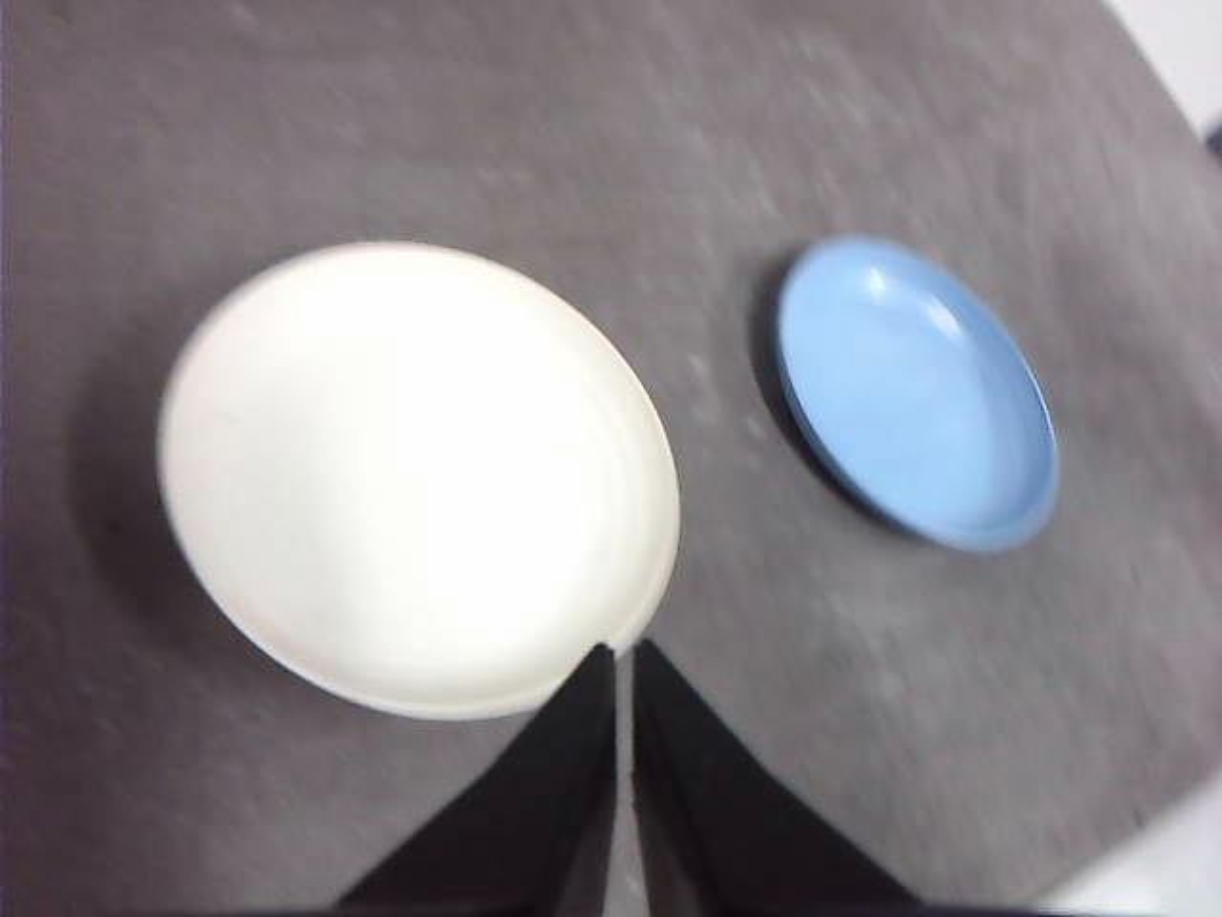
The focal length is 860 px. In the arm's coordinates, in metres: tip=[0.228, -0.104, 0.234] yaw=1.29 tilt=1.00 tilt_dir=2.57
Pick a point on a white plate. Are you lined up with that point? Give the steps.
White plate: at (422, 488)
Where the gripper would land if it went straight down: (366, 877)
Offset right in the image: about -0.002 m
Offset up in the image: about 0.145 m
Image right, in the arm's axes = (cos(yaw), sin(yaw)) = (cos(1.29), sin(1.29)) = (0.277, 0.961)
Image up, in the arm's axes = (-sin(yaw), cos(yaw)) = (-0.961, 0.277)
Move = offset right * image right + offset up * image up = -0.002 * (0.277, 0.961) + 0.145 * (-0.961, 0.277) = (-0.140, 0.038) m
New position = tip + move = (0.228, -0.104) + (-0.140, 0.038) = (0.088, -0.066) m
Distance to move = sqrt((-0.140)^2 + 0.038^2) = 0.145 m
Lined up (within 0.02 m)? 0.145 >= 0.02, so no
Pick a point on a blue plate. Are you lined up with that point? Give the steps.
Blue plate: at (913, 396)
Where the gripper would land if it went straight down: (366, 877)
Offset right in the image: about 0.279 m
Offset up in the image: about 0.276 m
Image right, in the arm's axes = (cos(yaw), sin(yaw)) = (cos(1.29), sin(1.29)) = (0.277, 0.961)
Image up, in the arm's axes = (-sin(yaw), cos(yaw)) = (-0.961, 0.277)
Move = offset right * image right + offset up * image up = 0.279 * (0.277, 0.961) + 0.276 * (-0.961, 0.277) = (-0.188, 0.345) m
New position = tip + move = (0.228, -0.104) + (-0.188, 0.345) = (0.040, 0.241) m
Distance to move = sqrt((-0.188)^2 + 0.345^2) = 0.393 m
Lined up (within 0.02 m)? 0.393 >= 0.02, so no
